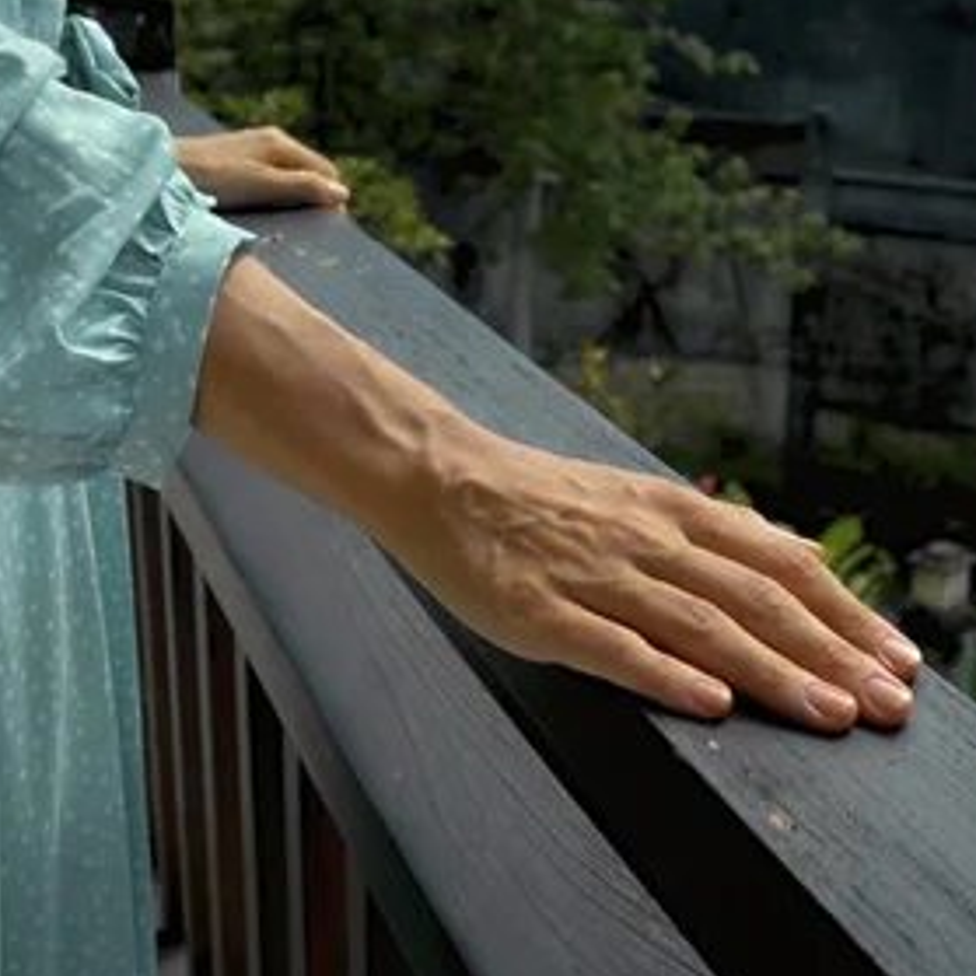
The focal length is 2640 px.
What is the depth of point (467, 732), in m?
1.028
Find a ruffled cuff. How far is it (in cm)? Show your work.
Pixel: (176, 327)
Endpoints: (148, 484), (197, 190)
Apparent size = √((197 - 148)² + (484 - 190)²) = 298 px
Physical size ≈ 10.7 cm
Distance = focal length × physical size / apparent size = 2640 × 10.7 / 298 = 94.8 cm
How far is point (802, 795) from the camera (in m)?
0.840
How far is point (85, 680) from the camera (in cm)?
126.2
